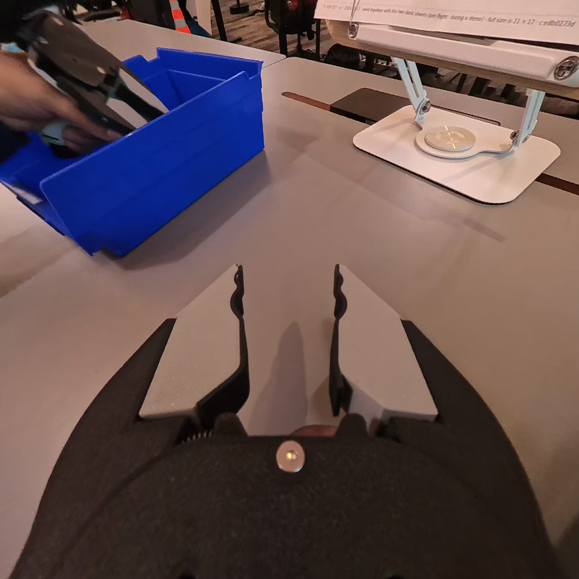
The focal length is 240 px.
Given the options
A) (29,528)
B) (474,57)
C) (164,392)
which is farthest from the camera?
(474,57)

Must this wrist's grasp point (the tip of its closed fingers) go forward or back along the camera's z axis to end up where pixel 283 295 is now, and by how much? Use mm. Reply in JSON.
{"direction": "forward", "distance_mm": 81}

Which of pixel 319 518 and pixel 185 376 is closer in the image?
pixel 319 518

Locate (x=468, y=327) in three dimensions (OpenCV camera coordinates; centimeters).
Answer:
(14.8, 3.1, 20.1)

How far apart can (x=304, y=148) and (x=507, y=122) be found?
304mm

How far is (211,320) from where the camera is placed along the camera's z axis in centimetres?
9.1

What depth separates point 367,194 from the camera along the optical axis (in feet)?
0.995

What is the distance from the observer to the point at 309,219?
288 millimetres

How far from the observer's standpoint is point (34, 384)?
0.677 ft

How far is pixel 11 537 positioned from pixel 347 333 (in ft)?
0.822

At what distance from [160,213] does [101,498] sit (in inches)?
11.87

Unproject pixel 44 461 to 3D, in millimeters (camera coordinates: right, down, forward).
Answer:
(-176, 123, 175)

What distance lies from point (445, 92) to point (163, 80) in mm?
485

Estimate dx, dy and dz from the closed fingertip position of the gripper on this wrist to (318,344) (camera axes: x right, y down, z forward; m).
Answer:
(0.025, 0.061, 0.051)

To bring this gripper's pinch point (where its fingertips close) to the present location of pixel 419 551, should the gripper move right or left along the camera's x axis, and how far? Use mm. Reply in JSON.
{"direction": "right", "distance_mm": 21}

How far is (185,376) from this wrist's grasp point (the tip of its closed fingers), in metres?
0.096

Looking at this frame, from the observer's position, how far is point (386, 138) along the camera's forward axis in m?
0.362

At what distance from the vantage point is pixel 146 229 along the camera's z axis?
0.285 m

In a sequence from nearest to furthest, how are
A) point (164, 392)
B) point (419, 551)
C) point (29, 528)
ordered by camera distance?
point (419, 551), point (164, 392), point (29, 528)

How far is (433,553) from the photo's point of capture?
1.51 inches

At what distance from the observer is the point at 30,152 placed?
313 mm

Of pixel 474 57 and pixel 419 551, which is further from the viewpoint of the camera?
pixel 474 57

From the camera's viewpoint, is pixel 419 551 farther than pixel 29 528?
No

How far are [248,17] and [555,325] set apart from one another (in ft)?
20.531

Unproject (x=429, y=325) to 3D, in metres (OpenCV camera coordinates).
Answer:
(0.118, 0.031, 0.204)

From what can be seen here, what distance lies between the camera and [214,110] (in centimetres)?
28.1

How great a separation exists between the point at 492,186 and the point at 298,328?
286mm
